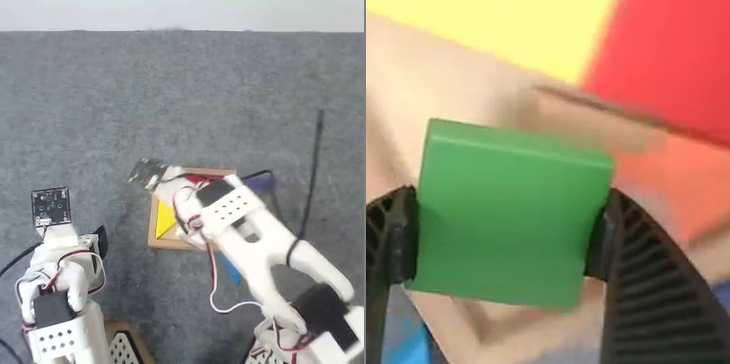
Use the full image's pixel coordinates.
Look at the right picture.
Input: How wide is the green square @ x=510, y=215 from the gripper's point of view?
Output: roughly 36 millimeters
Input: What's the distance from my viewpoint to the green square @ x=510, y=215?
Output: 123 millimeters or so.
